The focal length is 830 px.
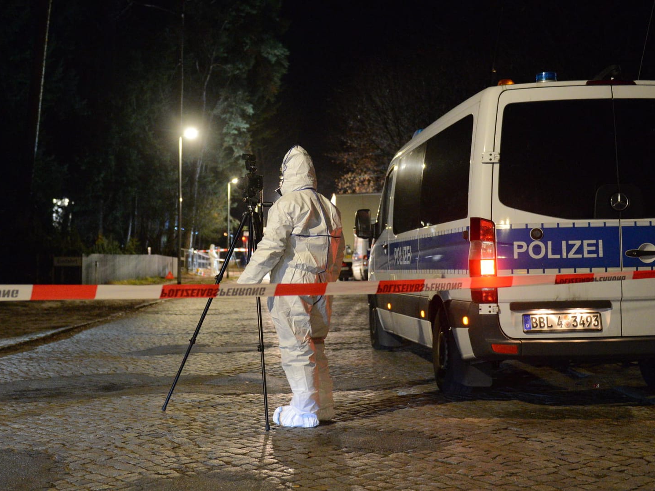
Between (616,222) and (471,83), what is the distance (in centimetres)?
2353

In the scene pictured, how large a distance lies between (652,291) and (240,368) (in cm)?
447

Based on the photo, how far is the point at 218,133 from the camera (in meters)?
44.7

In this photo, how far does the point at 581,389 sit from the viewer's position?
24.7ft

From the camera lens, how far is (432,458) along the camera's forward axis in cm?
498

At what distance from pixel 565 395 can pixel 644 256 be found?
5.42ft

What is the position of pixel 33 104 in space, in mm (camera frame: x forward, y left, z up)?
(22917, 8061, 3865)

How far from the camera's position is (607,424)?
5.98 metres

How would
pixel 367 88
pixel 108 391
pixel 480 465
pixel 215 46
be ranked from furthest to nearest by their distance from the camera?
1. pixel 215 46
2. pixel 367 88
3. pixel 108 391
4. pixel 480 465

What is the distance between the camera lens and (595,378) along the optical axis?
8181mm

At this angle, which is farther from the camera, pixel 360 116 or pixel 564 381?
pixel 360 116

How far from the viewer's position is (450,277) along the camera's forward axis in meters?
6.65

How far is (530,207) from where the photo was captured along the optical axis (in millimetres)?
6083

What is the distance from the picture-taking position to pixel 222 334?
42.1ft

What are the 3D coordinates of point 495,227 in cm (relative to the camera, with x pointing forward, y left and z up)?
(606, -122, 13)

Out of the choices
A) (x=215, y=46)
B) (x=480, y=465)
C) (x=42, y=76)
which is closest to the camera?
(x=480, y=465)

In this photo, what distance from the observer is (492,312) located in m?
6.09

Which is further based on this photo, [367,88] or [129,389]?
[367,88]

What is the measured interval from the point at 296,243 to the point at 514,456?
2.03 metres

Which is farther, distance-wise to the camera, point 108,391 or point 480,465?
point 108,391

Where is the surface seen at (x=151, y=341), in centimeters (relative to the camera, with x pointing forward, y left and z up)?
(1200, 253, -138)

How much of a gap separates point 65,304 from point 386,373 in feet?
43.1

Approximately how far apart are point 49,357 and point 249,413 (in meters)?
4.77
